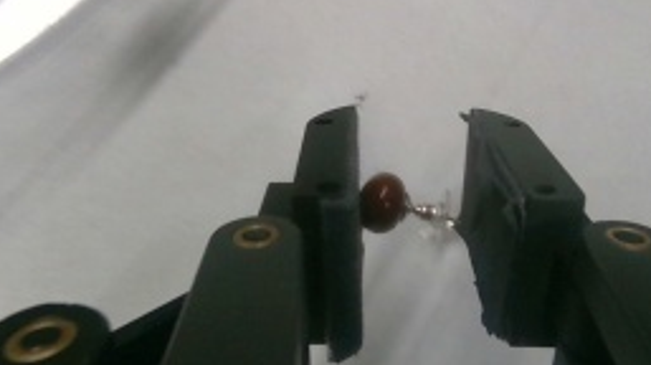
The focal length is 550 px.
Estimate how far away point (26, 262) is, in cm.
13.8
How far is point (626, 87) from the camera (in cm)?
16.6
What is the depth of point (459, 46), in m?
0.166
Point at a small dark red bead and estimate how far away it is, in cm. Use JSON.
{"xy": [383, 198], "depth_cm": 10.3}
